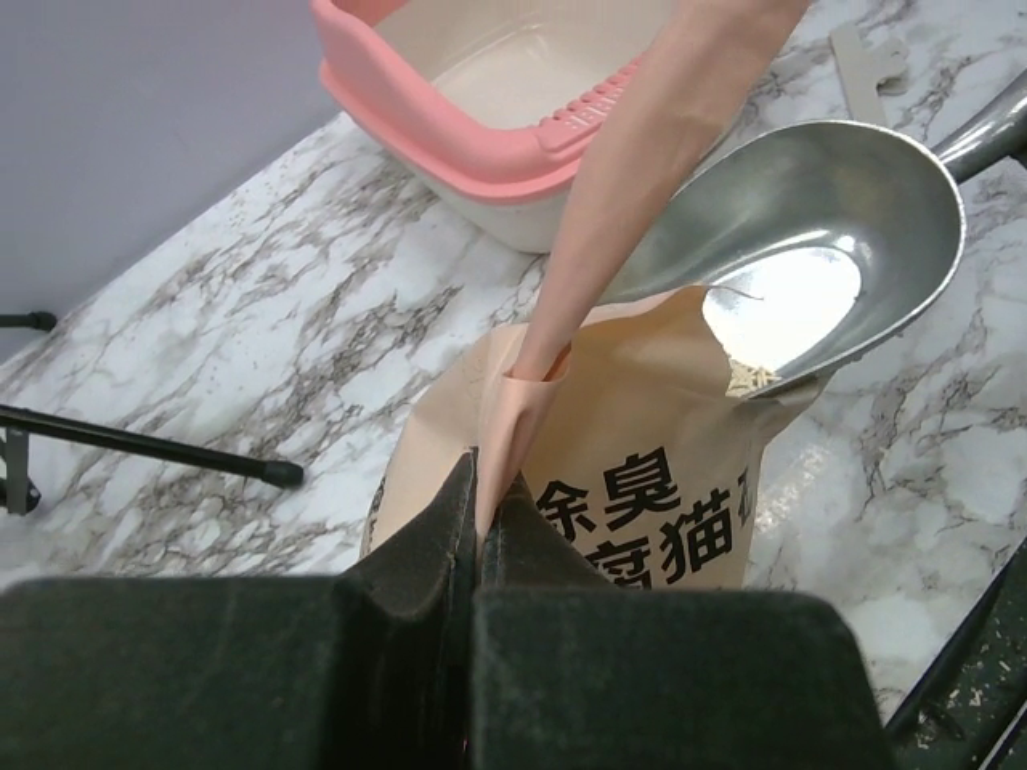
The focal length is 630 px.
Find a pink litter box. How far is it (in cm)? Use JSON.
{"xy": [487, 95], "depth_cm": 62.1}
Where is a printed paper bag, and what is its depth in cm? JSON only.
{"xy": [639, 466], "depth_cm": 16.9}
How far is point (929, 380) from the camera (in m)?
0.357
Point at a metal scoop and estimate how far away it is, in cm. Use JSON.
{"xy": [825, 231], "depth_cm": 21.3}
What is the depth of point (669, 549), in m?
0.184
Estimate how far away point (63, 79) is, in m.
0.532
